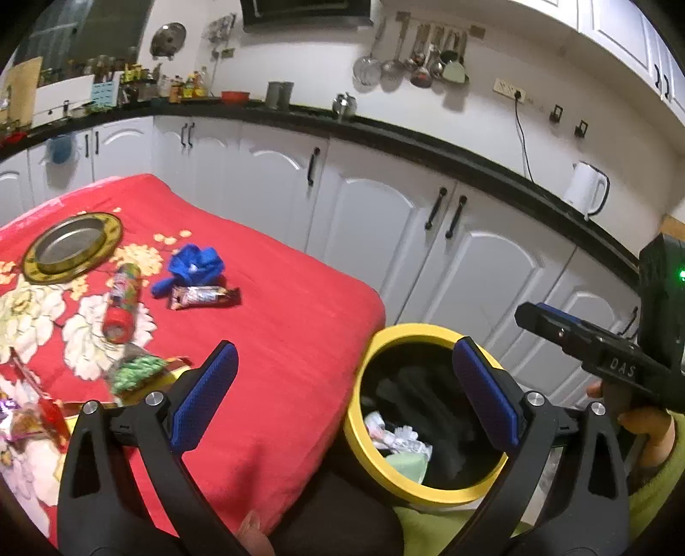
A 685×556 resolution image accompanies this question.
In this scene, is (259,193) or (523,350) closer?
(523,350)

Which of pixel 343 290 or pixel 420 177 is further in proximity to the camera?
pixel 420 177

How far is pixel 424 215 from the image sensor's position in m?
0.693

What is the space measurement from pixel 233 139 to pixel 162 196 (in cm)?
60.7

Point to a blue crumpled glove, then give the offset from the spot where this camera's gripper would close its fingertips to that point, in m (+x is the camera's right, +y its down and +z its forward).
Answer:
(195, 263), offset (-0.164, -0.045, 0.132)

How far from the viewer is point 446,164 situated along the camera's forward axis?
594 millimetres

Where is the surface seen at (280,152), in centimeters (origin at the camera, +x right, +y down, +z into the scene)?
(-21.0, -40.6, 81.4)

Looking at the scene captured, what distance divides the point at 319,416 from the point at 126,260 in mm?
297

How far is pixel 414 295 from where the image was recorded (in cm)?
81.5

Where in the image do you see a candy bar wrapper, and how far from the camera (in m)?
[201,296], 0.244 m

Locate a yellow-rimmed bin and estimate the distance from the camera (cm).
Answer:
[411,332], 37.4 cm

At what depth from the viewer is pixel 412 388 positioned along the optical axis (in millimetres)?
426

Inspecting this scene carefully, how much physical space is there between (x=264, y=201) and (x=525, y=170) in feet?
3.710

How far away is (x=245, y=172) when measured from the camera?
91.9 centimetres

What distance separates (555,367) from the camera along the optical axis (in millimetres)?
655

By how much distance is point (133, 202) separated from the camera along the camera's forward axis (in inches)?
14.30

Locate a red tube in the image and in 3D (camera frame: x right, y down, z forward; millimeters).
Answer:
(122, 304), at (-210, 30, 185)

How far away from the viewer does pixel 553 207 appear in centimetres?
50.4

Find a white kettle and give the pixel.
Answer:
(587, 188)

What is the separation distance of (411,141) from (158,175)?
57.03 inches

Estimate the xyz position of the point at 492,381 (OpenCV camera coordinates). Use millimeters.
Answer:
(53, 38, 76)

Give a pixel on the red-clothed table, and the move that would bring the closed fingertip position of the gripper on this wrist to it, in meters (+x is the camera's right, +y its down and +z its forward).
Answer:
(278, 308), offset (-0.068, 0.004, 0.145)

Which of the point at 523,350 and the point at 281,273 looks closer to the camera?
the point at 281,273
